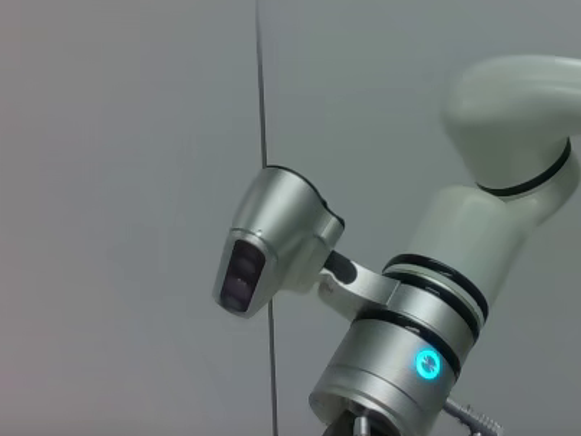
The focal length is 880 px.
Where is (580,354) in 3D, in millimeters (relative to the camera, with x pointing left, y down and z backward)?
(-248, 117, -751)

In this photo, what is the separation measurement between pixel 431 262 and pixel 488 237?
0.122 feet

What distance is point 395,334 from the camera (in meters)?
0.463

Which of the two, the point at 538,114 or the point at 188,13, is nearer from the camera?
the point at 538,114

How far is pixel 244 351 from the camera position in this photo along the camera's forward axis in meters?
0.809

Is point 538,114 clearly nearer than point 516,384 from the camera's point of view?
Yes

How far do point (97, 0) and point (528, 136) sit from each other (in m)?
0.452

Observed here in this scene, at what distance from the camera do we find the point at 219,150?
30.93 inches

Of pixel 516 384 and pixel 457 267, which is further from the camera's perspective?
pixel 516 384

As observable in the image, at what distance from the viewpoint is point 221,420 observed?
822 mm

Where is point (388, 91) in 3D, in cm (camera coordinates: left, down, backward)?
(-8.4, -10.8, -74.9)

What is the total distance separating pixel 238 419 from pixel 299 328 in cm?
10.5

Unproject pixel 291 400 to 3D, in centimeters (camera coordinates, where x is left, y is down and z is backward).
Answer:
(-0.1, 16.7, -80.7)

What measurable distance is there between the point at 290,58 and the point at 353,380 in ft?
1.255

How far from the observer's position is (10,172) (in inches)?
32.47

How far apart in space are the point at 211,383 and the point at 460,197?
38.9cm

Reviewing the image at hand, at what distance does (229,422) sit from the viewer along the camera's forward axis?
0.821 meters

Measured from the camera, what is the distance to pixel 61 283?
0.832 m

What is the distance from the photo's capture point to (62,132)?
0.810 metres

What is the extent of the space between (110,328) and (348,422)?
0.431m

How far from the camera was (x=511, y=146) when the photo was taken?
0.489 meters
